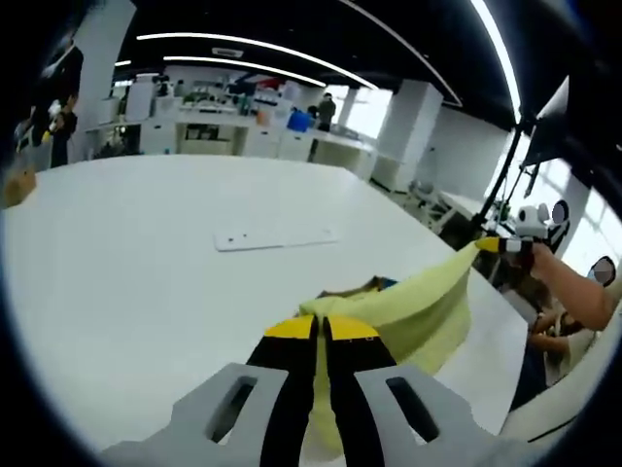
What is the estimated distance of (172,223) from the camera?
0.347 metres

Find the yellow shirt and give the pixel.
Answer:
(418, 311)

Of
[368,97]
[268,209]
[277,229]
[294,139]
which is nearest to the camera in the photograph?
[277,229]

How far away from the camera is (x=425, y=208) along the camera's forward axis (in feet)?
9.210

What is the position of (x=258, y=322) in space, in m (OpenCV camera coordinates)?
(-0.083, 0.126, 0.248)

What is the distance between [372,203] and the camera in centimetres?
77.7

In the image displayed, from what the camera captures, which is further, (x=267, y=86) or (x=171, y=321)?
(x=267, y=86)

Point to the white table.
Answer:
(136, 272)

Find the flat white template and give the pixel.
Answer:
(275, 236)

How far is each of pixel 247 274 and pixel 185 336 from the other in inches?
5.74

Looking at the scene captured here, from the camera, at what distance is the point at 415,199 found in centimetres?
324.6

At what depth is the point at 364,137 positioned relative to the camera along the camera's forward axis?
177.34 inches

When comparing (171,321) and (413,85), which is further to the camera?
(413,85)

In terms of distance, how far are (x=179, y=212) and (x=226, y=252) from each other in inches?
6.84

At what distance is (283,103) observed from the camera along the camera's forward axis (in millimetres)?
1953

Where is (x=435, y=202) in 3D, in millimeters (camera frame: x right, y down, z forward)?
(1500, -338, 2358)

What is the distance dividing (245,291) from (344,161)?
2948 millimetres

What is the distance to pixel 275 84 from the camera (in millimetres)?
4910

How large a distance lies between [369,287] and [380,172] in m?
3.881

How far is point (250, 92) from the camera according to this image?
4707 mm
